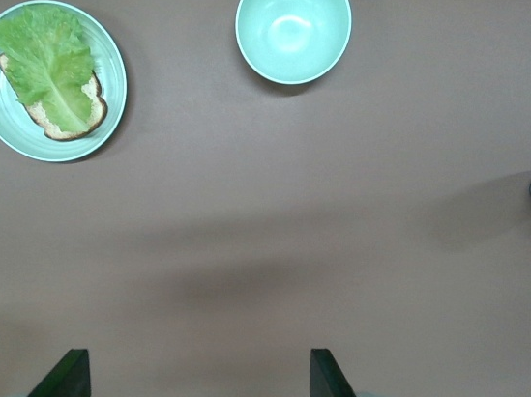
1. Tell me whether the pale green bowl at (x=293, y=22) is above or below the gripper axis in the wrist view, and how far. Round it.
up 28cm
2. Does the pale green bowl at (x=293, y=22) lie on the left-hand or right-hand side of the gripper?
right
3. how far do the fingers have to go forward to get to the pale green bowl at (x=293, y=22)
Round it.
33cm
